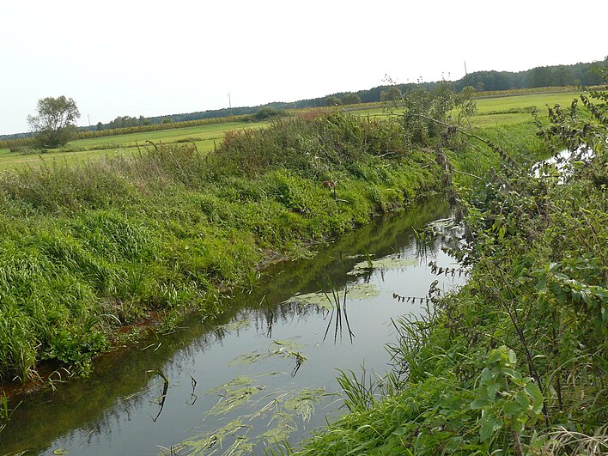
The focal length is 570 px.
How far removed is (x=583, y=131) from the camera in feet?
11.8

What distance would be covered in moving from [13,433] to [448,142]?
5.35 meters

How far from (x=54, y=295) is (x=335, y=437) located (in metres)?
5.10

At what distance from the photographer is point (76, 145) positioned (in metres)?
35.3

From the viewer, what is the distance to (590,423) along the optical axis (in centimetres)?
277

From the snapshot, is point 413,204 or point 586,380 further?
point 413,204

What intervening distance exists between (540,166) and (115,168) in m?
10.4

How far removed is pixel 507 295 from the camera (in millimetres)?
4896

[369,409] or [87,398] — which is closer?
[369,409]

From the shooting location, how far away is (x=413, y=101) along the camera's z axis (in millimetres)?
21281

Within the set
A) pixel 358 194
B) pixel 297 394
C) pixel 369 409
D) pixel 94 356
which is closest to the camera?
pixel 369 409

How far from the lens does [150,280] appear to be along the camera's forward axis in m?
9.09

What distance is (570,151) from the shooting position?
394cm

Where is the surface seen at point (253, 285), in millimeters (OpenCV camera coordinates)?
(-894, 1025, 10114)

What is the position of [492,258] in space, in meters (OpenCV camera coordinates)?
(1.32, 0.21, 3.95)

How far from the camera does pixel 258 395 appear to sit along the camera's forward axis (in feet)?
20.1

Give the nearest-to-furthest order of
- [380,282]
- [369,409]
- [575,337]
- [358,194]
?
1. [575,337]
2. [369,409]
3. [380,282]
4. [358,194]

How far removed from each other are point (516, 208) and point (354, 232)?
10.3 m

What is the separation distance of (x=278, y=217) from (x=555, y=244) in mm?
9916

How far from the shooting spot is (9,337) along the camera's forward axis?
694 cm

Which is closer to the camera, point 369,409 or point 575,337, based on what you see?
point 575,337

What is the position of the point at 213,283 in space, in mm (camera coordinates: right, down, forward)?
(-1588, 979, 9971)

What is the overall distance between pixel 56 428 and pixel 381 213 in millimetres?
11108
